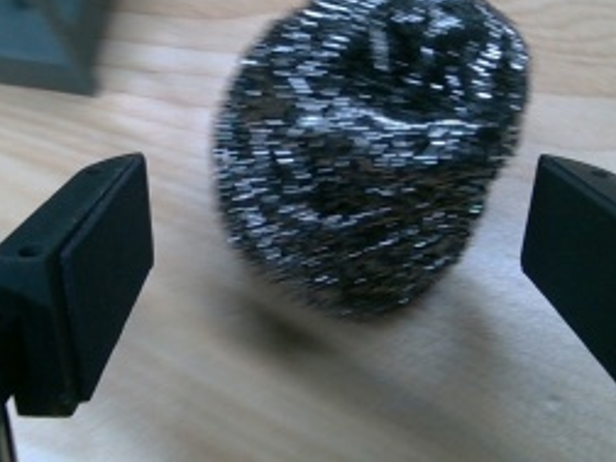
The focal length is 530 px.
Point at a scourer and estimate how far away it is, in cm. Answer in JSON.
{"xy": [372, 138], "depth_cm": 7.8}
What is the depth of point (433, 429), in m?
0.108
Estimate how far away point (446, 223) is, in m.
0.088
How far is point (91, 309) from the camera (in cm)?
7.2
